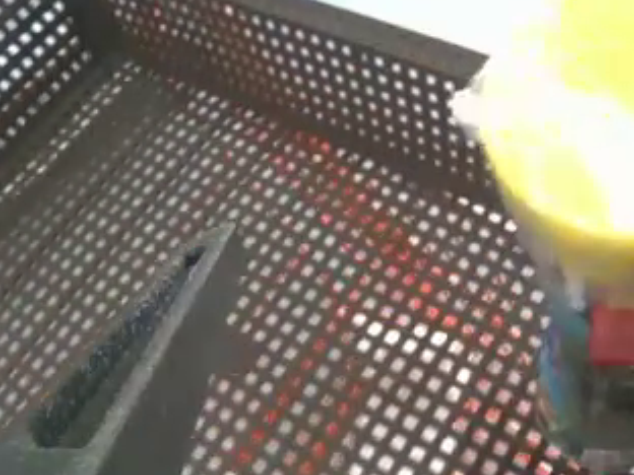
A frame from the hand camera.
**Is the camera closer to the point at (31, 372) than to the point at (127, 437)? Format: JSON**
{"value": false}

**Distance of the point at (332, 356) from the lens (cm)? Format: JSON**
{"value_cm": 36.0}

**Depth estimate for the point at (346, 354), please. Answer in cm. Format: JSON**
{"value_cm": 35.7}

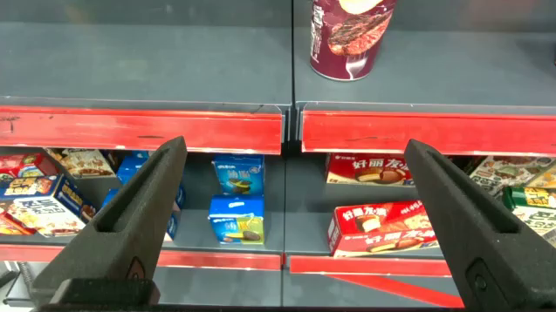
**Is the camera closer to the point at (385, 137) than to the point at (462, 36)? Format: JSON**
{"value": true}

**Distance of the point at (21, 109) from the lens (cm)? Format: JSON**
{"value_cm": 27.0}

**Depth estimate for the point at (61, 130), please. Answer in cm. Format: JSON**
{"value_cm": 28.2}

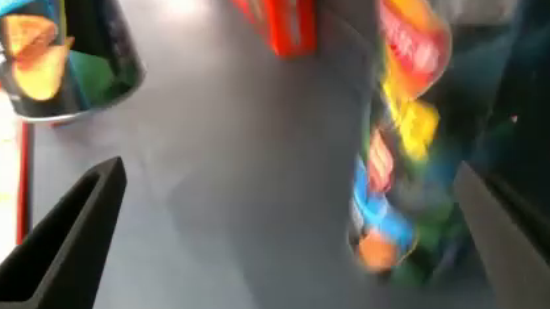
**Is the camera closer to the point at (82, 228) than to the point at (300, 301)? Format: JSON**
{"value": true}

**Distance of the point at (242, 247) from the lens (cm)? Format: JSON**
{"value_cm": 28.0}

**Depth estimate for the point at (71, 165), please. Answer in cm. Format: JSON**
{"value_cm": 34.0}

